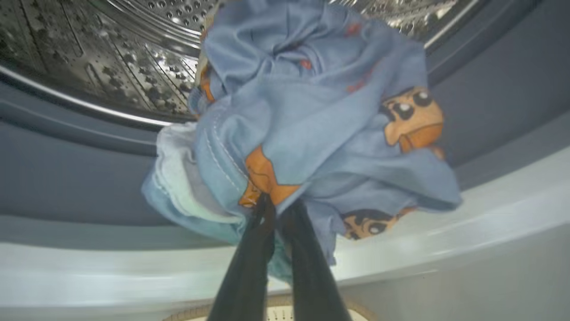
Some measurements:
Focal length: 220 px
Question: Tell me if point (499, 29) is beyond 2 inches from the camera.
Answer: Yes

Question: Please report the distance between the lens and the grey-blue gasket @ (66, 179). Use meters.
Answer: 0.096 meters

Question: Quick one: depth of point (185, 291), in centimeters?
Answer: 16.5 centimeters

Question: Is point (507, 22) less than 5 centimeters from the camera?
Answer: No

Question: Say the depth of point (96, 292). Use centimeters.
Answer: 14.2 centimeters

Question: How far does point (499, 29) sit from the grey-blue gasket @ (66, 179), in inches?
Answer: 8.1 inches

